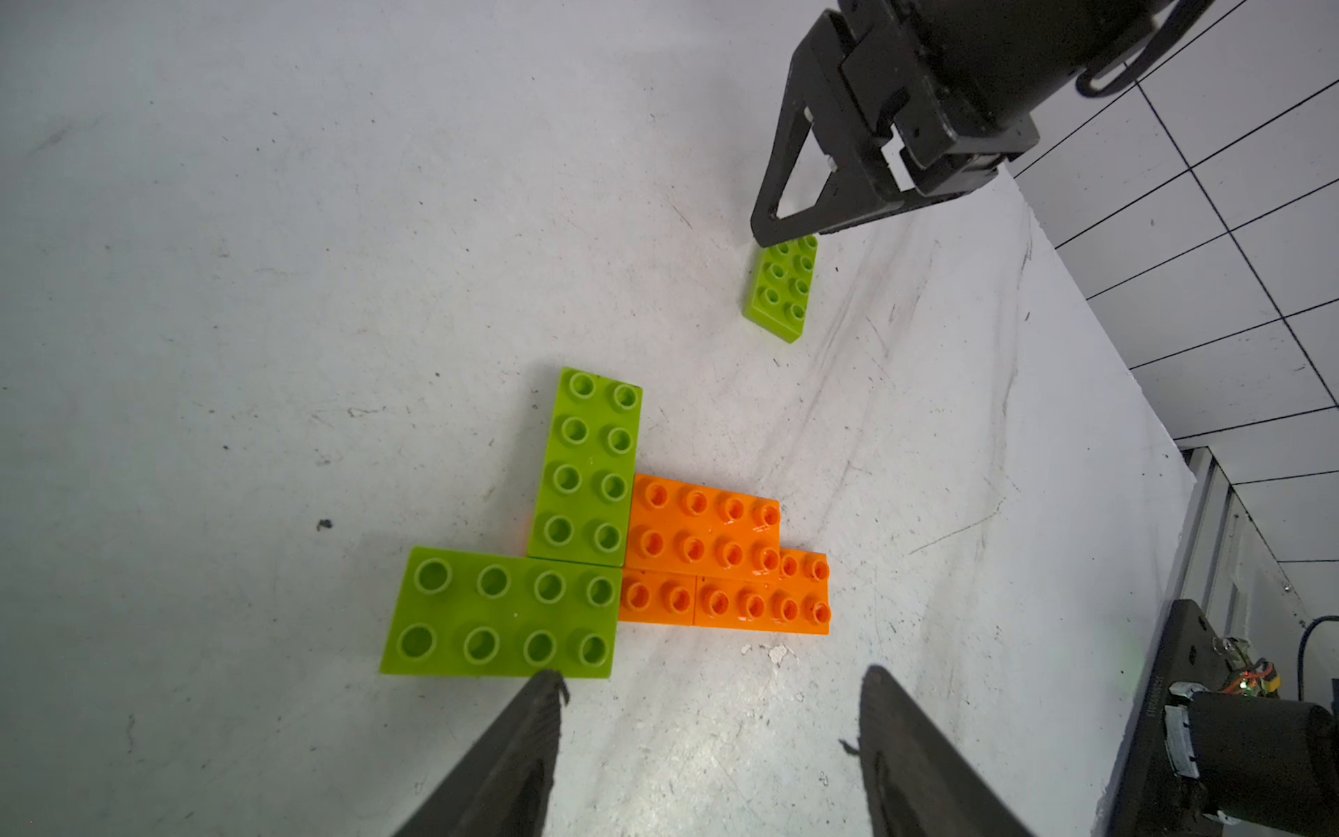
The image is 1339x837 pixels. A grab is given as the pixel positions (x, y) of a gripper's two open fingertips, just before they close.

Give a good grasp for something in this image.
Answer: [[646, 660], [660, 459]]

